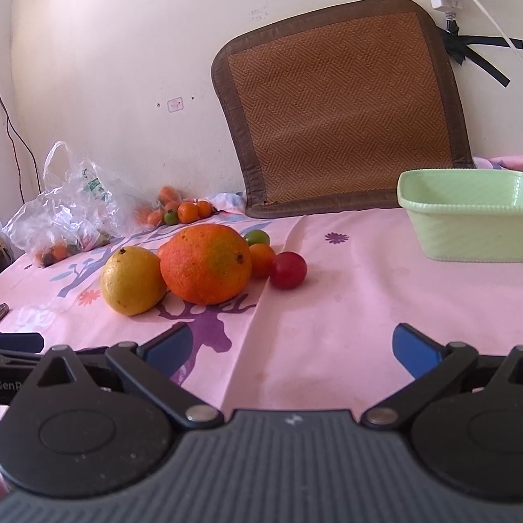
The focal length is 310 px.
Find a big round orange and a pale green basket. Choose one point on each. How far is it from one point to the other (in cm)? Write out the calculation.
Big round orange: at (206, 259), depth ≈ 21.0 cm
Pale green basket: at (474, 215), depth ≈ 20.2 cm
Difference across the image ≈ 20.3 cm
Depth difference = 21.0 − 20.2 = 0.8 cm
Total distance = √(difference across the image² + depth difference²) = √(20.3² + 0.8²) = 20.3 cm
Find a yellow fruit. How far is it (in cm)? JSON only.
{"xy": [133, 285], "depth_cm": 22.9}
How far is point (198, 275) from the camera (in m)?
0.211
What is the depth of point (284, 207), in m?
0.455
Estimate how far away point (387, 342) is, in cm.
17.2
